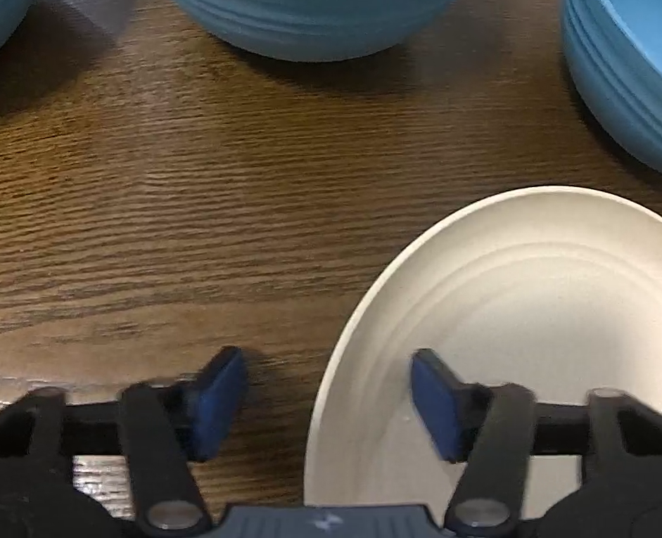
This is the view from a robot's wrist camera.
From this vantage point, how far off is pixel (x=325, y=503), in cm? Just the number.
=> 13.5
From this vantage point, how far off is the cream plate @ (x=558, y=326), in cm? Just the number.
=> 18.3
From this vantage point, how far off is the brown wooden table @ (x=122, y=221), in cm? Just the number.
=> 18.2
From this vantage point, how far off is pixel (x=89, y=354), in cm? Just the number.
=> 16.4
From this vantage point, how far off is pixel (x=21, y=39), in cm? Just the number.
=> 20.4
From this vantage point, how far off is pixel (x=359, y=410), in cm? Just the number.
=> 15.4
